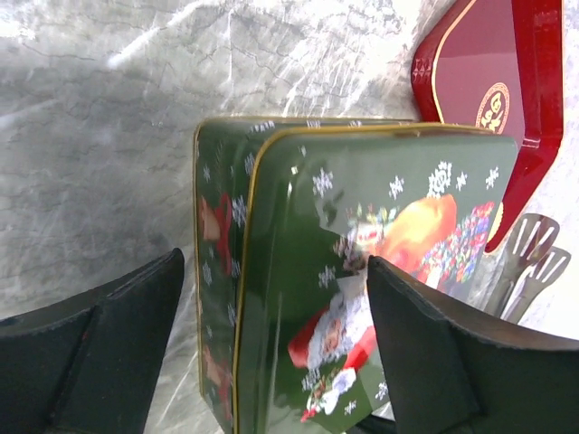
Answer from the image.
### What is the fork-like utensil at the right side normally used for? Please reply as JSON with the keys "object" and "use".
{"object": "fork", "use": "picking up and eating food"}

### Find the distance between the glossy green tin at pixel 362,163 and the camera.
12.9 cm

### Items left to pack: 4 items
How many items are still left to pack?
4 items

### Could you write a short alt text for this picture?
A dark gripper reaches around a green festive tin decorated with white snowflakes on a grey, marbled surface.

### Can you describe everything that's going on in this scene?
Two dark gripper fingers are positioned around a shiny green tin with gold edging, snowflakes and a red and white festive picture. It rests on a grey, streaky surface. Behind it are a dark red object with gold trim and what look like metal utensils, including a fork.

